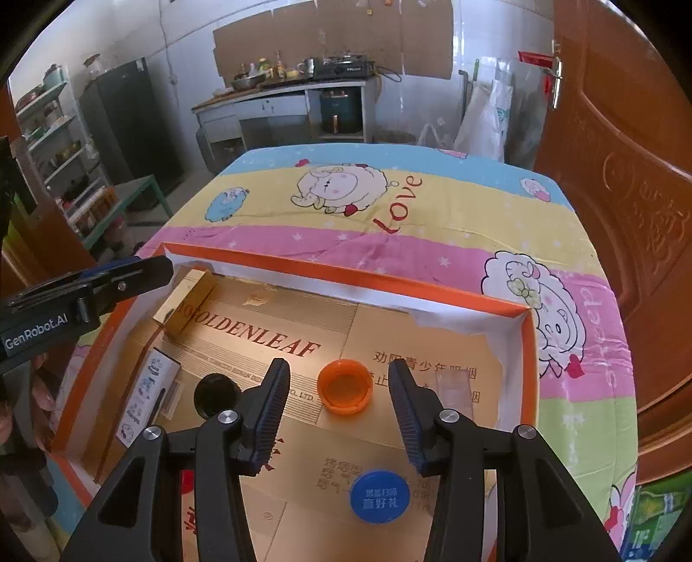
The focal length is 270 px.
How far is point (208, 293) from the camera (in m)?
0.20
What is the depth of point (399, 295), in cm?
16.2
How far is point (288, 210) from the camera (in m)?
0.27
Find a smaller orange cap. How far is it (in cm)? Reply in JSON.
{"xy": [344, 381], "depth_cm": 14.3}
